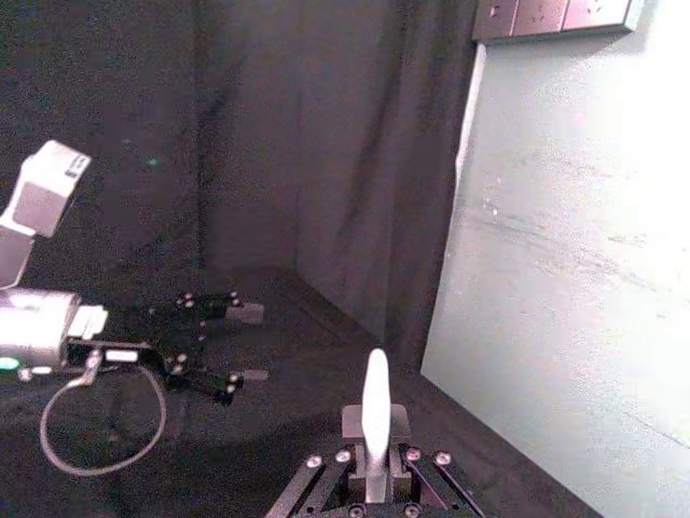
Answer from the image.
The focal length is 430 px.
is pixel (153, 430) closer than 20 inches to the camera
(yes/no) yes
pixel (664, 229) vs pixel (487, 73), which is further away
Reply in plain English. Pixel (487, 73) is deeper.
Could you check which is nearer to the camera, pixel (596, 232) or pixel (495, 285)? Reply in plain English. Pixel (596, 232) is closer.
